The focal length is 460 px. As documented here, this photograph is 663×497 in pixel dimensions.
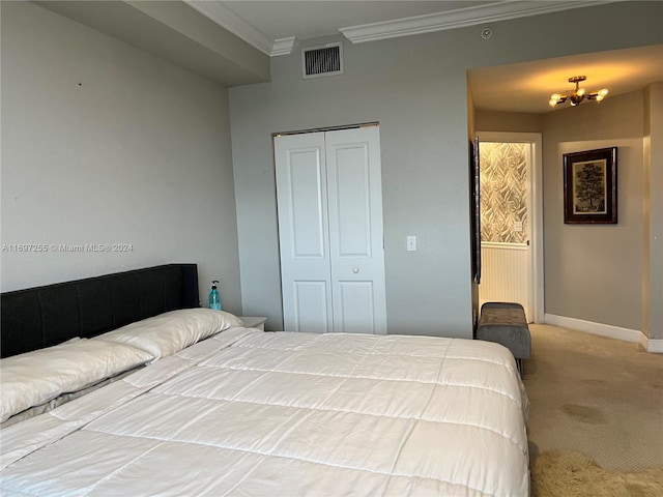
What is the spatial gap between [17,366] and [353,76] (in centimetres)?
282

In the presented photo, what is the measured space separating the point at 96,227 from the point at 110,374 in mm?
939

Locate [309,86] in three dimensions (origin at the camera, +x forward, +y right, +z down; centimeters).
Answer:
(357, -17, -127)

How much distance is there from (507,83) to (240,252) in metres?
2.59

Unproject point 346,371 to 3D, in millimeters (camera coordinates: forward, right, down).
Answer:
(1940, 64, 523)

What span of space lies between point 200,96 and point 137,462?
2753mm

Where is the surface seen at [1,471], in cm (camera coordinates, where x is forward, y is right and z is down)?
(127, -92, 62)

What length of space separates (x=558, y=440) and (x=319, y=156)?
252 centimetres

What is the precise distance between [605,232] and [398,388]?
3913 millimetres

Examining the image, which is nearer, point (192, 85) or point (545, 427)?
point (545, 427)

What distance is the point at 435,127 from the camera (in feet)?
10.8

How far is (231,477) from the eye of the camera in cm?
121

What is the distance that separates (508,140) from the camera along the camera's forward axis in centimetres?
503

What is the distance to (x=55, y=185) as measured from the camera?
2219 millimetres

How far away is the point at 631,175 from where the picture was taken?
433 cm

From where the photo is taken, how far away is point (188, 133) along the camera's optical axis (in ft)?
10.6

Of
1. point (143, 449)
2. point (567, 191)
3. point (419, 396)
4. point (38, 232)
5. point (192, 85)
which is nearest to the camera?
point (143, 449)

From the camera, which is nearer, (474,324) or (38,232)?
(38,232)

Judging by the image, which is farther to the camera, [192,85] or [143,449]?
[192,85]

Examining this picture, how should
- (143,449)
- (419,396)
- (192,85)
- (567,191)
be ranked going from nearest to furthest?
(143,449), (419,396), (192,85), (567,191)

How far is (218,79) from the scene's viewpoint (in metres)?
3.52

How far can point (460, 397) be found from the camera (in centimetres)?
161

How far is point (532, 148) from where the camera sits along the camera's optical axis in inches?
203
